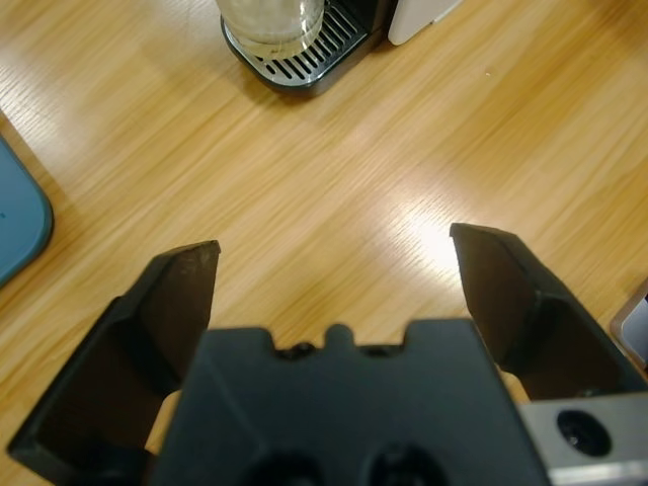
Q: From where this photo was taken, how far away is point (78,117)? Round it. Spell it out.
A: Twenty-one centimetres
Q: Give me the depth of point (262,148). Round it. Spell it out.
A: Twenty-two centimetres
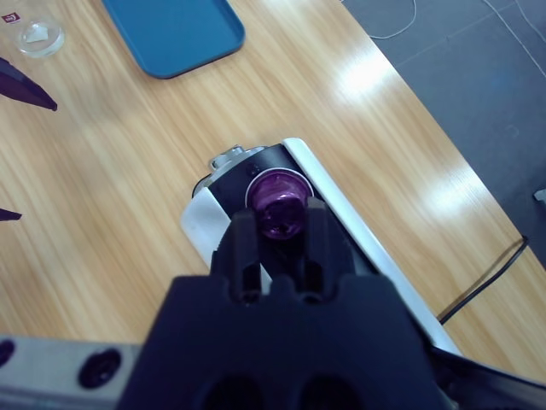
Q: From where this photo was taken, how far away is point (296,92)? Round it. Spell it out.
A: Thirty-nine centimetres
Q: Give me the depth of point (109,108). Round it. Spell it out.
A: Thirty-five centimetres
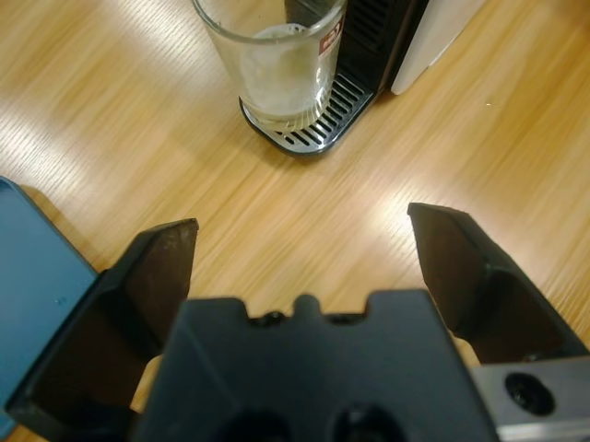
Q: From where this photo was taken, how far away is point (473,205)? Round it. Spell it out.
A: Twenty-one centimetres
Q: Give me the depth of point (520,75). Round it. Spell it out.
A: Twenty-three centimetres
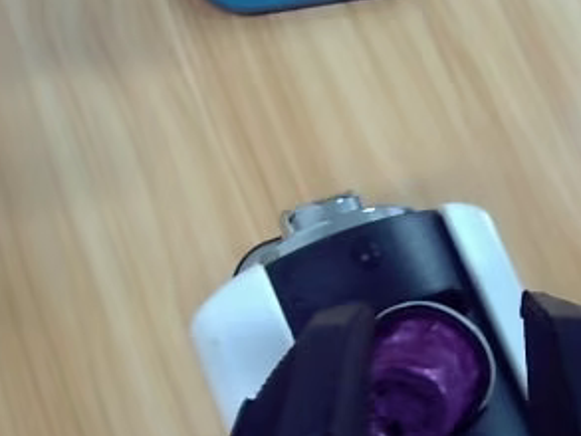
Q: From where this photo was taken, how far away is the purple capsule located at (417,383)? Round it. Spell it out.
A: Thirteen centimetres
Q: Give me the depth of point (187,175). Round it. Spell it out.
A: Forty centimetres
